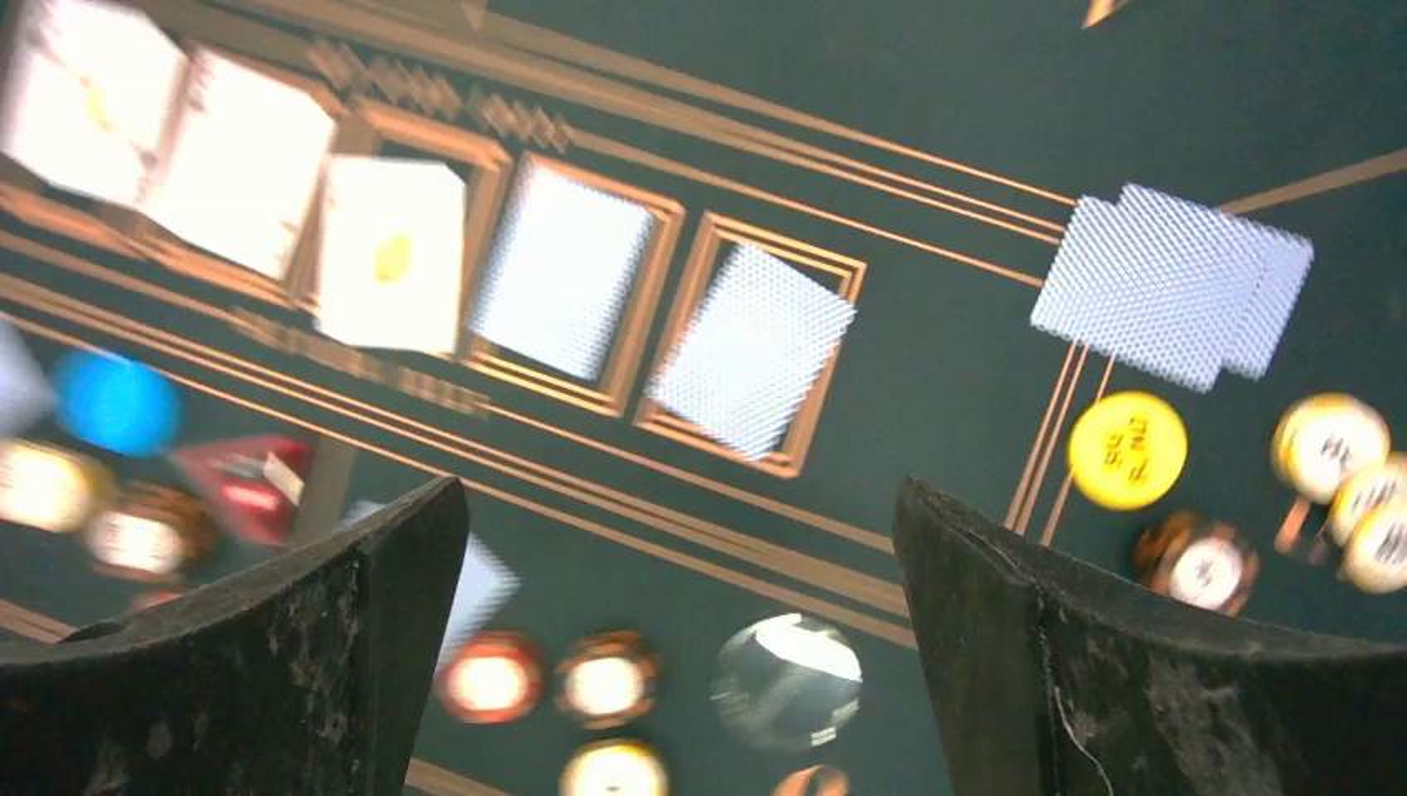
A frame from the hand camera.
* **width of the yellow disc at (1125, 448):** 52 millimetres.
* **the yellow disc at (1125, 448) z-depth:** 324 millimetres.
